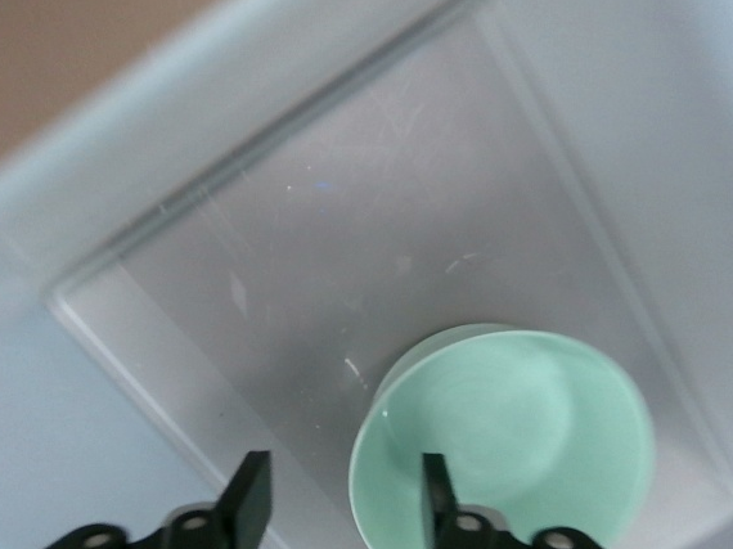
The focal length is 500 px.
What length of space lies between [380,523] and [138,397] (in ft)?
0.400

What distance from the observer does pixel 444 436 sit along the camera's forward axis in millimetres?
235

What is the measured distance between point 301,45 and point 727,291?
0.221 m

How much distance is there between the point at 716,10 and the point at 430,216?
0.461 feet

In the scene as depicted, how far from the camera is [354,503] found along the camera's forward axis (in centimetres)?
19.5

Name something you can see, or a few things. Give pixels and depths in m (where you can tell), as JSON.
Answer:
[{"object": "clear bin", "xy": [347, 233]}, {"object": "bowl", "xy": [527, 444], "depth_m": 0.236}]

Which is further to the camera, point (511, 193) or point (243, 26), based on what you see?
point (511, 193)

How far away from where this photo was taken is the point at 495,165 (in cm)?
21.0

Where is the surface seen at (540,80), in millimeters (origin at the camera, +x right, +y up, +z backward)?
(71, 79, -203)

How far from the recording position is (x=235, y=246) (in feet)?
0.697

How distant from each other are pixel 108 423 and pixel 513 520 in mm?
196

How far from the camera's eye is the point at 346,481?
0.244 m

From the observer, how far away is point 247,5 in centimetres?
19.0

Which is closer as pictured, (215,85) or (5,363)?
(215,85)

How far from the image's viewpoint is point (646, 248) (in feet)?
0.731

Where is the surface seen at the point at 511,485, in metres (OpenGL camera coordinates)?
(0.071, -0.104, -0.240)

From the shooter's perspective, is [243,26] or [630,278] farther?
[630,278]

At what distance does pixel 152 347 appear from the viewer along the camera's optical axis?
221 mm
